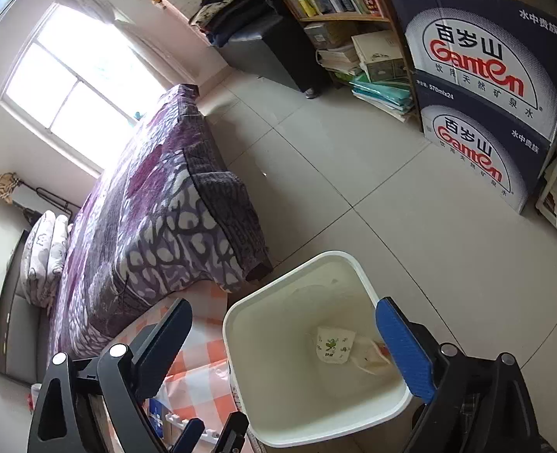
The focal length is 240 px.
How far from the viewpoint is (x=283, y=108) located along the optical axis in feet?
3.464

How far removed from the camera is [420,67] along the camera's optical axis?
0.385 meters

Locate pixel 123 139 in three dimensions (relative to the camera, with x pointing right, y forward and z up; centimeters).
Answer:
(-164.6, 203.5, 94.0)

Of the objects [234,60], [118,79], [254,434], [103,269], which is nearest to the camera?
[254,434]

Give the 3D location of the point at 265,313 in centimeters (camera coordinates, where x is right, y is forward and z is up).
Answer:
(-2.2, 36.4, -13.8)

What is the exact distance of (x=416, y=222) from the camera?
19.89 inches

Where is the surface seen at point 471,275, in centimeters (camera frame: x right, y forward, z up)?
(41.2, 38.1, -10.1)

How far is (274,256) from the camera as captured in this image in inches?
27.11

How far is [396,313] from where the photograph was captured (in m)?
0.089

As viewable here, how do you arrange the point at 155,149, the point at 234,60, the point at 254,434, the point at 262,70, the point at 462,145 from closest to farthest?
the point at 254,434 < the point at 462,145 < the point at 155,149 < the point at 262,70 < the point at 234,60

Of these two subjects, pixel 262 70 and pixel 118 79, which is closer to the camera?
pixel 262 70

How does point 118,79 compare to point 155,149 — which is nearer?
point 155,149

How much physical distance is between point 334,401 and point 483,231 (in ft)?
1.647

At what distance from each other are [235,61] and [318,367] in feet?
6.325

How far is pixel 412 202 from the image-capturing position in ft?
1.746

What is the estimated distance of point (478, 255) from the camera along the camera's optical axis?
0.387 metres

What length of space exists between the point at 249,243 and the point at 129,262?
0.907ft

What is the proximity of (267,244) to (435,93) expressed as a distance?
624 mm

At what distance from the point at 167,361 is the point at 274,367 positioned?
34.1 cm

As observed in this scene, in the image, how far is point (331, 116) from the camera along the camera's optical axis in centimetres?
84.2

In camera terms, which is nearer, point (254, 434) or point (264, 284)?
point (254, 434)

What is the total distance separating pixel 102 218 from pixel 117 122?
1.851m

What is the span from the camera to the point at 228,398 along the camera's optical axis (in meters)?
0.276
